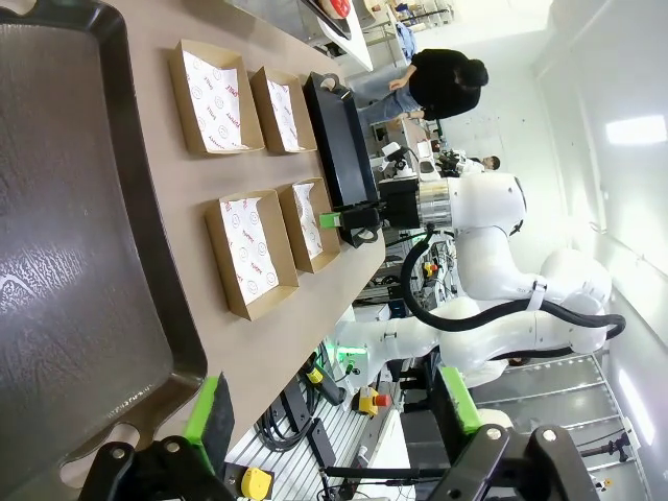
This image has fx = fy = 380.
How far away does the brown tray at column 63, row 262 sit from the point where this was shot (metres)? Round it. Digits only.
0.24
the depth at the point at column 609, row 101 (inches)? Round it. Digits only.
106
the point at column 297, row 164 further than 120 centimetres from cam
no
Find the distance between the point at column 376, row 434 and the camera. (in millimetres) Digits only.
1125
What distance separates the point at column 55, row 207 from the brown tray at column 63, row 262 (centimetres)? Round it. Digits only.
4
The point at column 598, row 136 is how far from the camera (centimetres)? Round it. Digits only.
310
